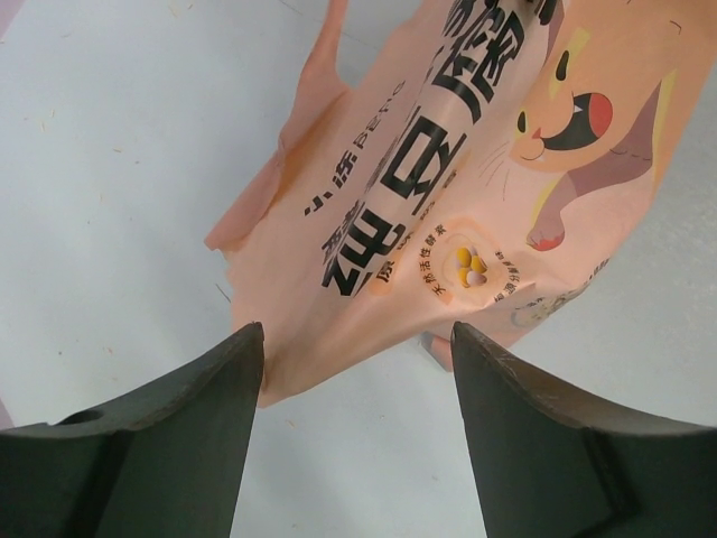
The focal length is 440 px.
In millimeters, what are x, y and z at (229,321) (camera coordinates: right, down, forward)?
(-103, 37, 324)

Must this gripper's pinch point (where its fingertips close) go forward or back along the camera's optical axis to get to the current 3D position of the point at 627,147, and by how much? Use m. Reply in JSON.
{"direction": "forward", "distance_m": 0.029}

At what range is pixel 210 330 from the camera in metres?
0.329

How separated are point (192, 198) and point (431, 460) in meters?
0.259

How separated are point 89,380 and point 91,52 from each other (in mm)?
294

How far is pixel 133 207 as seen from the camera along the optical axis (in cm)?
36.1

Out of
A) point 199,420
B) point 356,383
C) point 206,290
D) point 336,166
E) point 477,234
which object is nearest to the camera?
point 199,420

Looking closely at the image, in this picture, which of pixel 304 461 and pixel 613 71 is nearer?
pixel 613 71

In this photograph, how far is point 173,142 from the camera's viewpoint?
0.352 meters

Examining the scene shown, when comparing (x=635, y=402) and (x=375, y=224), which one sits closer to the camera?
(x=375, y=224)

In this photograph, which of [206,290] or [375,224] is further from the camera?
[206,290]

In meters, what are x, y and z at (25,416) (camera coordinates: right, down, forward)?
(-0.313, 0.132, 0.392)

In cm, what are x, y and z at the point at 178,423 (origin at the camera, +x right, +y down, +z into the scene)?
(-3.5, 2.8, 8.0)

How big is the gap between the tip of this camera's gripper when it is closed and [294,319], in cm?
2.4

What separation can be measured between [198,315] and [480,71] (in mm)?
282

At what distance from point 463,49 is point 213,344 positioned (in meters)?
0.277

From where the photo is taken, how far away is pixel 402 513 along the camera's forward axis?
0.272 meters

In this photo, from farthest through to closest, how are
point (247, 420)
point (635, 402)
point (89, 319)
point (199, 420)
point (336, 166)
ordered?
point (89, 319) > point (635, 402) > point (336, 166) > point (247, 420) > point (199, 420)

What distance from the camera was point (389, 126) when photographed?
160mm

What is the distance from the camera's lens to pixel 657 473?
49 millimetres

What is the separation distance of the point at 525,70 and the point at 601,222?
0.084 metres

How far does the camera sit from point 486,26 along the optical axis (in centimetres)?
11.6

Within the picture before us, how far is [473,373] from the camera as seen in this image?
123mm

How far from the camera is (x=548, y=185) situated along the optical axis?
17.3 centimetres

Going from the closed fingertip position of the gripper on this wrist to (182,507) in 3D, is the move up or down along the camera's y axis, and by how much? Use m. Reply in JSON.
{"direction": "down", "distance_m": 0.027}

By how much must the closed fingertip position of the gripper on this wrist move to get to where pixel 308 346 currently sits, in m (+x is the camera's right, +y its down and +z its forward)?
(-0.018, 0.007, -0.003)

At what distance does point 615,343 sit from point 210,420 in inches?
8.80
